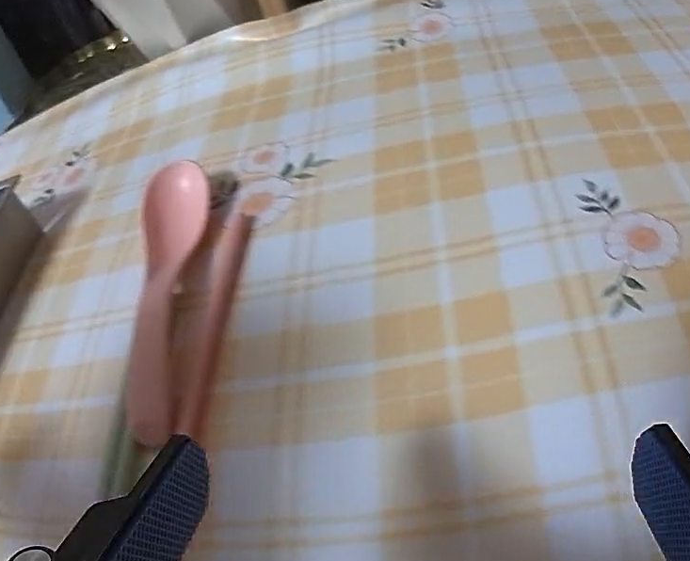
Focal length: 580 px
Operator: what depth is the spot at (29, 217) at
Give it in cm. Roughly is fine. Answer in JSON.
Robot: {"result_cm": 32}
Operator: In this picture, how far from the camera is the spot at (88, 553)? Give it in cm. Roughly is fine. Answer in JSON.
Robot: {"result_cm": 8}
Operator: How far off is the spot at (643, 550) from the spot at (88, 553)? Give it in cm. Roughly is fine. Answer in JSON.
Robot: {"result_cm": 14}
Operator: The spot at (168, 160) is how far from the camera? Give it in cm. Roughly is fine. Answer in JSON.
Robot: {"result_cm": 34}
Operator: Along the viewing direction, how far away is the spot at (378, 69)? Give it in cm. Roughly is fine. Answer in JSON.
Robot: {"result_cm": 34}
Operator: The spot at (643, 550) or the spot at (305, 553): which one is nearer the camera? Answer in JSON.
Robot: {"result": "spot at (643, 550)"}
